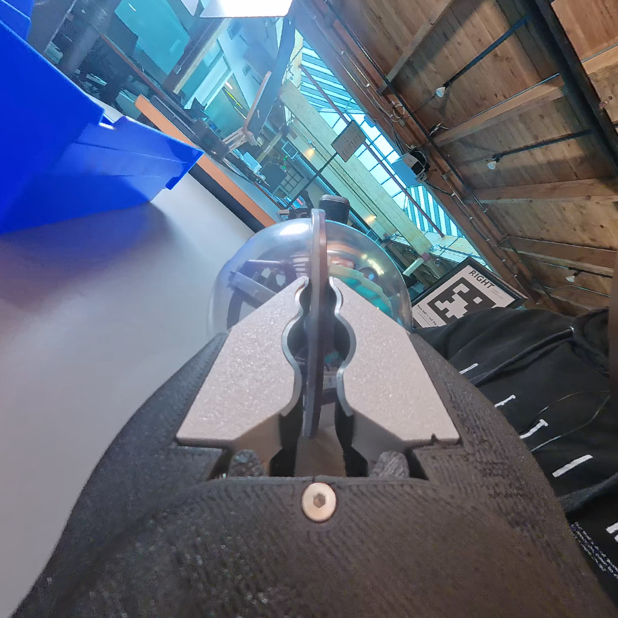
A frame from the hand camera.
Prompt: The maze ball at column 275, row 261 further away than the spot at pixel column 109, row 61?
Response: No

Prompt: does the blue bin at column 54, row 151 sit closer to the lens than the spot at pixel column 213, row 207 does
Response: Yes

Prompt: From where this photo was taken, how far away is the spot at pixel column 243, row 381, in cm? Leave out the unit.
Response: 7.9

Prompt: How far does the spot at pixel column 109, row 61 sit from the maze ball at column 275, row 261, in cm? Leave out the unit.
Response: 425.6

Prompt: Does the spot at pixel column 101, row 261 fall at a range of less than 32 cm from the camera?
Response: Yes

